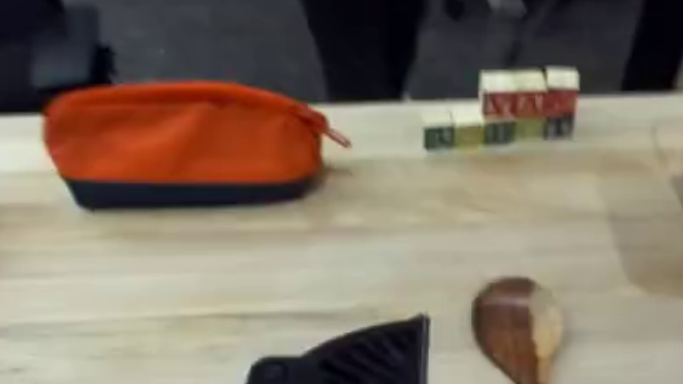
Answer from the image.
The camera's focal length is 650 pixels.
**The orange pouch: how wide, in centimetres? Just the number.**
10.6

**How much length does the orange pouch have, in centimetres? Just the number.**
25.3

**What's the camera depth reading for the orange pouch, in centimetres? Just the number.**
54.9

